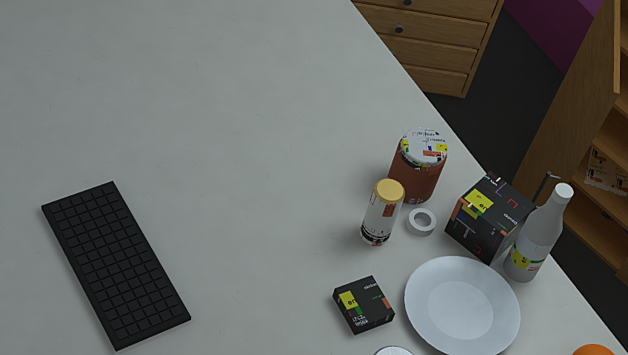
From where the picture was taken, the plate @ (x=462, y=306) is about 6 feet away.
Of the two, the can @ (x=382, y=211) and the point at (x=531, y=186), the farther is the point at (x=531, y=186).
The point at (x=315, y=9) sits deeper in the scene than the point at (x=38, y=109), by 1 foot.
The distance separating the bottle @ (x=538, y=237) and the box @ (x=363, y=305) is roughly 1 foot.
